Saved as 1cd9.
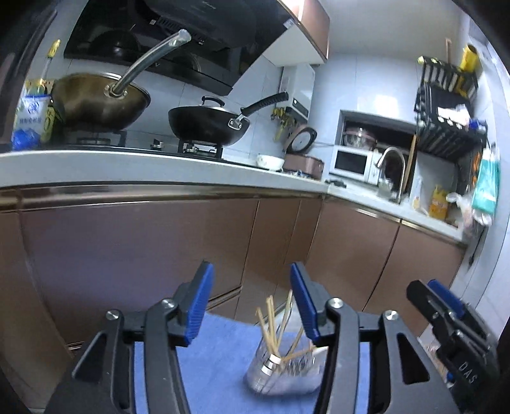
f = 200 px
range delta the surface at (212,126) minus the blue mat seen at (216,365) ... 30.0cm
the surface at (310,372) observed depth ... 21.0cm
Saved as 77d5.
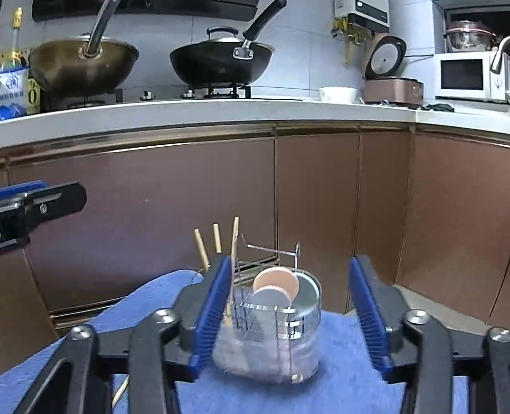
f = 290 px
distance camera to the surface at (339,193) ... 78.2cm
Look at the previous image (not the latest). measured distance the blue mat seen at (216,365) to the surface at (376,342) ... 32.9cm
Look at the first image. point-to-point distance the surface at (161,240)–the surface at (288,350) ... 29.5cm
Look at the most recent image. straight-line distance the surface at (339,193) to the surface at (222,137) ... 37.9cm
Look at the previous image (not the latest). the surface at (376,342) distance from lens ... 6.2cm
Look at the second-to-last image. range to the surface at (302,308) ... 9.1cm
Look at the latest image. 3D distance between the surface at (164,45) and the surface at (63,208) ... 101.7cm
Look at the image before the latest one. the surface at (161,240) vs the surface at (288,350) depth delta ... 11.2cm
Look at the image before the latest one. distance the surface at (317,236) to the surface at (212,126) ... 79.8cm
